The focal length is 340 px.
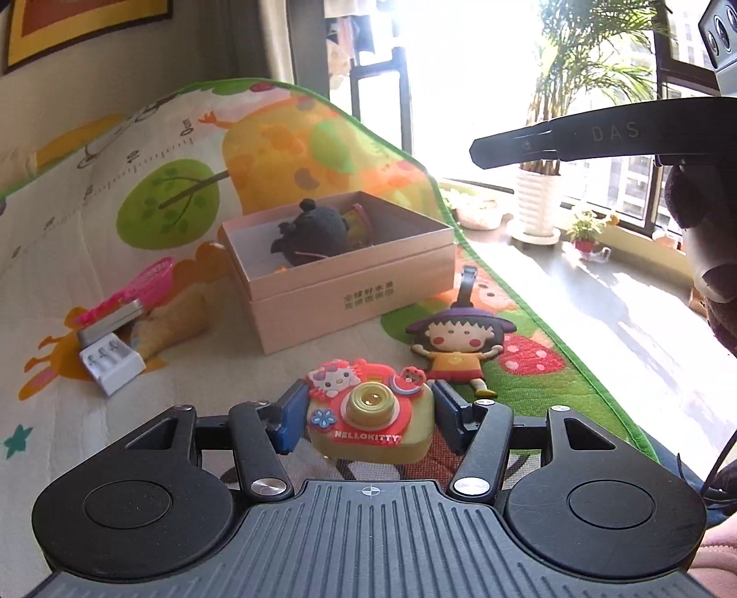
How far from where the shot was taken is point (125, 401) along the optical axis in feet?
0.742

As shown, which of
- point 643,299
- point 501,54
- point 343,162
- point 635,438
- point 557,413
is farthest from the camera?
point 501,54

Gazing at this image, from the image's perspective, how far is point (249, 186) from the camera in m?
0.455

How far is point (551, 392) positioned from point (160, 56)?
1.434 meters

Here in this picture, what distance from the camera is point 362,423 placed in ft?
0.394

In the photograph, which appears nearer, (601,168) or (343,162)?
(343,162)

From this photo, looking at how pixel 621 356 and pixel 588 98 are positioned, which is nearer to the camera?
pixel 621 356

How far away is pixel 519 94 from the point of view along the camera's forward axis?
170.7cm

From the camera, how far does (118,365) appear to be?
0.240 meters

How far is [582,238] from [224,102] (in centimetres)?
178.6

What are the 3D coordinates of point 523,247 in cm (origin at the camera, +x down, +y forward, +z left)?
(-31.0, 174.0, -84.5)

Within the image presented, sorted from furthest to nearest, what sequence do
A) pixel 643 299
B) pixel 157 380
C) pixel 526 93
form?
pixel 526 93, pixel 643 299, pixel 157 380

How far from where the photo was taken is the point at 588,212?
161.7 cm

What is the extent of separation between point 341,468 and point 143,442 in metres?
0.136

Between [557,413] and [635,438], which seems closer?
[557,413]

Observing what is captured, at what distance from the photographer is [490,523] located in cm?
5.0

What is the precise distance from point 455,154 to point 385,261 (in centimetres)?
256.7

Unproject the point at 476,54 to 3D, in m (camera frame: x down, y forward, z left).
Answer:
(-1.745, 1.856, -0.744)

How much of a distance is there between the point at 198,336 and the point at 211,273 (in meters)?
0.140

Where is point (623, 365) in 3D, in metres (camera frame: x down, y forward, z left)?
(0.203, 0.902, -0.842)

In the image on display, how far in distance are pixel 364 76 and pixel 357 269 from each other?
123.66 inches

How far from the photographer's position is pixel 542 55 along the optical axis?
48.08 inches

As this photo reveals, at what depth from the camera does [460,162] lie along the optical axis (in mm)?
2485
